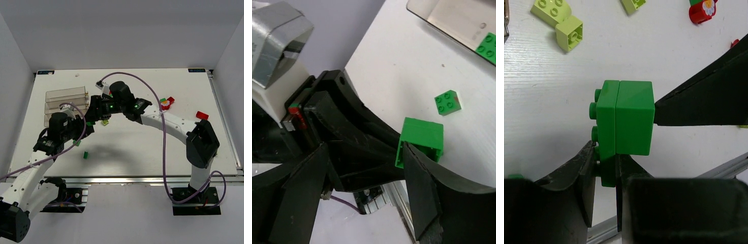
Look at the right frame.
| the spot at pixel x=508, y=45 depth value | 23.4 centimetres |
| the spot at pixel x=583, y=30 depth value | 29.8 centimetres |
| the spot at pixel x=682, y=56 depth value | 45.3 centimetres |
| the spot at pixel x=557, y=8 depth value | 25.1 centimetres |
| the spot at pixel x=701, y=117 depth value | 11.3 centimetres |
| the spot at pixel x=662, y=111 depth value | 10.4 centimetres |
